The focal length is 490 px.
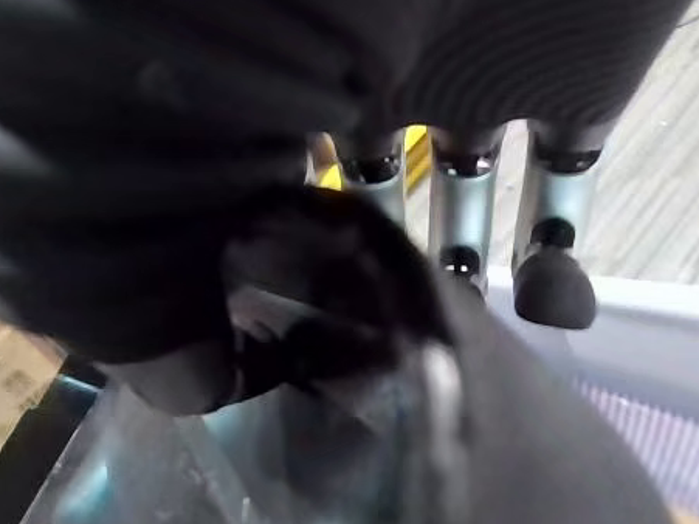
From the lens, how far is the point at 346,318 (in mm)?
90

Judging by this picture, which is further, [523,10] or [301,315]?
[301,315]

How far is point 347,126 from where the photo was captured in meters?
0.073

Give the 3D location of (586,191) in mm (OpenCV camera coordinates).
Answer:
(57, -17, 117)

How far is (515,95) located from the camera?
79mm

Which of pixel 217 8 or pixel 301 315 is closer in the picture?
pixel 217 8

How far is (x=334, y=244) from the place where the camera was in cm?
8.5

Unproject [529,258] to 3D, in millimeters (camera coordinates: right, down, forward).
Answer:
(46, -1, 122)

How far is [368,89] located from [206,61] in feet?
0.073

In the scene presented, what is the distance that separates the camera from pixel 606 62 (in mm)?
75

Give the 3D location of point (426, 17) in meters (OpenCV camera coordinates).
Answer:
(0.009, -0.029, 0.062)

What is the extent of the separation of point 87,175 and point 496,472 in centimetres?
6.7

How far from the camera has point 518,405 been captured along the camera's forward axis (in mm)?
76

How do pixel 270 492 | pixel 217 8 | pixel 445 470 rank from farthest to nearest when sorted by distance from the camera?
1. pixel 270 492
2. pixel 445 470
3. pixel 217 8

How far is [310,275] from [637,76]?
0.064 metres

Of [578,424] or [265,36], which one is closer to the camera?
[265,36]

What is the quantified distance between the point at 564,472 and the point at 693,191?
3.552 ft

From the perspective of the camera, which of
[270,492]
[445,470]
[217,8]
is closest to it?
[217,8]

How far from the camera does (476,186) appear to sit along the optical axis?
0.408 ft

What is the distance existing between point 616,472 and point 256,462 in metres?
0.084

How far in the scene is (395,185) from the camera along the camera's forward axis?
0.409 ft

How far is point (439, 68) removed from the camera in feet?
0.238

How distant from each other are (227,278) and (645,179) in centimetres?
118.6
